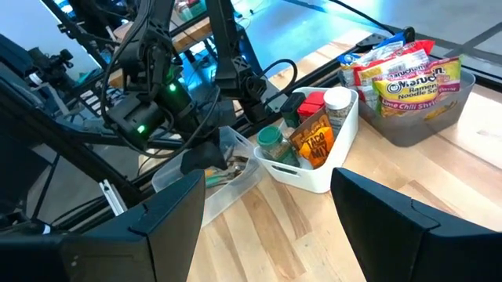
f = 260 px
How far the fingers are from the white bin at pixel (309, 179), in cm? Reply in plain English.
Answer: About 32.7 cm straight-line.
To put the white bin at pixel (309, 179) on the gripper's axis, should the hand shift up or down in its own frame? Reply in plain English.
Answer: Move down.
